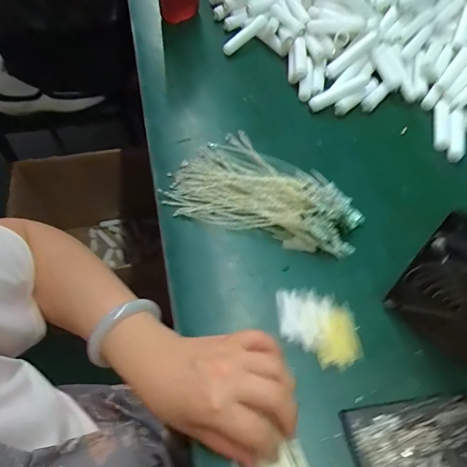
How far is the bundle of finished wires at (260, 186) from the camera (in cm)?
46.3
